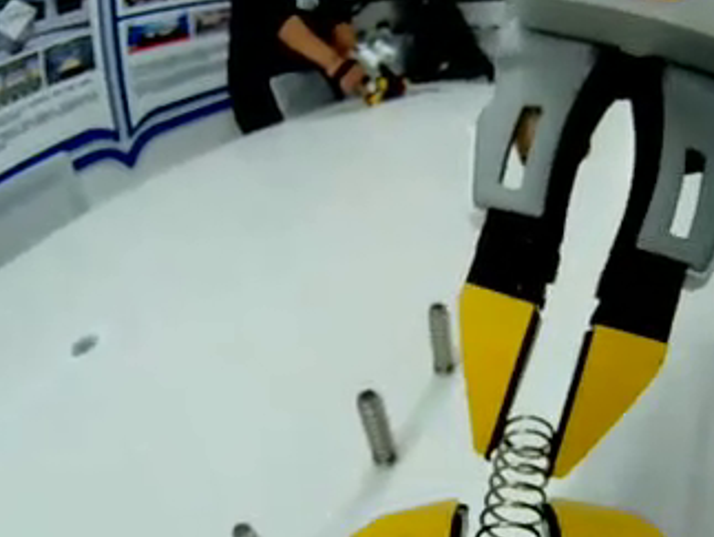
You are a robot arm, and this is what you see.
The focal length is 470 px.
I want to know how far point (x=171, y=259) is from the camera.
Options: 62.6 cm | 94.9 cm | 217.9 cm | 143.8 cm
62.6 cm
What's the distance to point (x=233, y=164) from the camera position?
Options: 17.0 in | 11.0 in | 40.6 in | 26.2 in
40.6 in
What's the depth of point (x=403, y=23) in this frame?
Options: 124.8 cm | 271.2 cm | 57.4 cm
271.2 cm
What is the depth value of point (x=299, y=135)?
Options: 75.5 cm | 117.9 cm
117.9 cm
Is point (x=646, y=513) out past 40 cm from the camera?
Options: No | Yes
No
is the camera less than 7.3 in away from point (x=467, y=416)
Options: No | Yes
No
